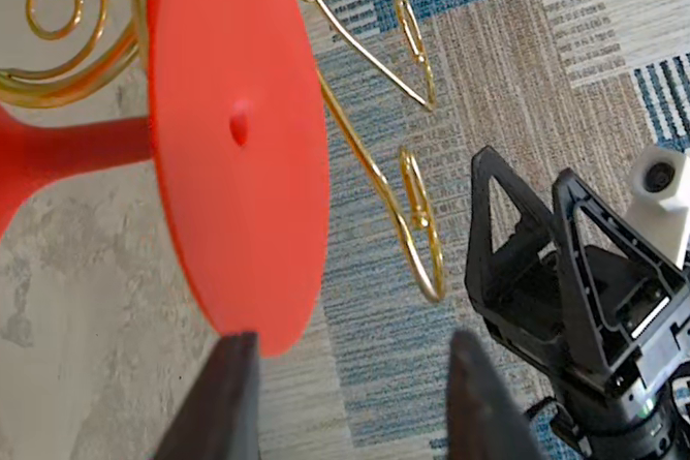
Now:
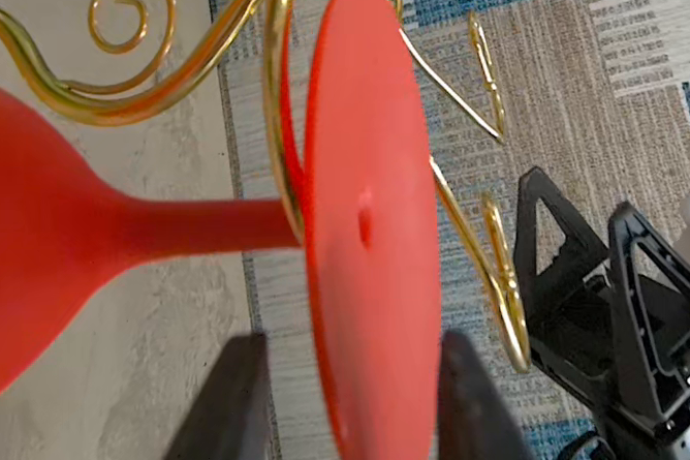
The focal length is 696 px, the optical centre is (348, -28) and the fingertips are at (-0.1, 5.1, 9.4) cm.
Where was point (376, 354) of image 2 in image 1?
[250, 239]
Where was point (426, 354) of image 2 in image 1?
[306, 238]
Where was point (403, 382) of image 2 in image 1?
[281, 260]
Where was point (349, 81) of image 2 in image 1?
out of view
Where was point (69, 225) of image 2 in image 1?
out of view
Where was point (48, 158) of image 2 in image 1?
out of view
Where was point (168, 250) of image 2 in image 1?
[68, 170]
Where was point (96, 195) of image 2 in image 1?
[4, 127]
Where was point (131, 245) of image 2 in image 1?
[37, 168]
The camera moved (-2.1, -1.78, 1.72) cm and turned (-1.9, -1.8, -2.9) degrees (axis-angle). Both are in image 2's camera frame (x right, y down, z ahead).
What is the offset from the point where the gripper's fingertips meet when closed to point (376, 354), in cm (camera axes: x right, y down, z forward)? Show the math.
Match in image 1: (250, 239)
Lens distortion: small
Corrected for the turn = (250, 239) rotated by (1.9, 1.8, 2.9) degrees = (261, 207)
Shift in y = 207 − 354 = -147 px
Pixels from centre = 207 − (-28) = 235 px
Depth = (focal length × move down − pixels from centre × move ahead) / shift = (696 × (-1.78) − 235 × 1.72) / (-147) = (-1238.88 − 404.2) / (-147) = -1643.08 / (-147) = 11.2 cm
Right of the camera ≈ 0.5 cm
Down from the camera ≈ 5.8 cm
Offset = (right, down, depth) − fingertips = (0.5, 5.8, 11.2) − (-0.1, 5.1, 9.4) = (0.6, 0.7, 1.8) cm
Would the fingertips close on that exact spot? maybe
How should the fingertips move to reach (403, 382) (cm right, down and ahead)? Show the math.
Match in image 1: (281, 260)
Lens distortion: small
Corrected for the turn = (281, 260) rotated by (1.9, 1.8, 2.9) degrees = (290, 229)
Shift in y = 229 − 382 = -153 px
Pixels from centre = 229 − (-28) = 257 px
Depth = (focal length × move down − pixels from centre × move ahead) / shift = (696 × (-1.78) − 257 × 1.72) / (-153) = (-1238.88 − 442.04) / (-153) = -1680.92 / (-153) = 11.0 cm
Right of the camera ≈ 0.9 cm
Down from the camera ≈ 6.1 cm
Offset = (right, down, depth) − fingertips = (0.9, 6.1, 11.0) − (-0.1, 5.1, 9.4) = (1.0, 1.0, 1.6) cm
Would the fingertips close on that exact spot? maybe
